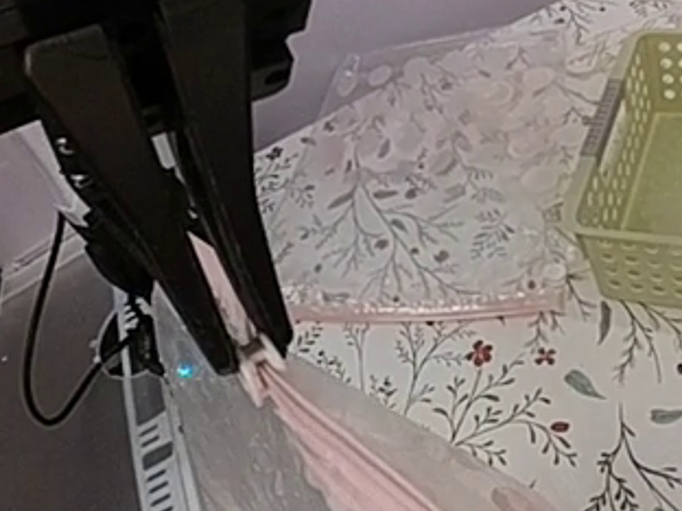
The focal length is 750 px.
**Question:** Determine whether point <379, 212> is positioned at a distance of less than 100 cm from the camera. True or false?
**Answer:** True.

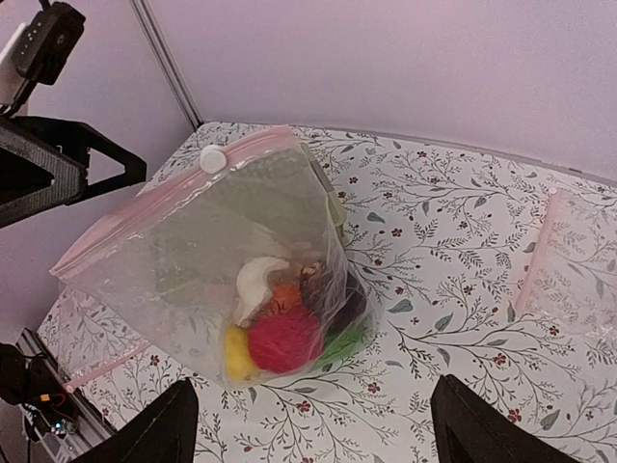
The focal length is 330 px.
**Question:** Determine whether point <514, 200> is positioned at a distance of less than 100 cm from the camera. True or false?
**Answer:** True.

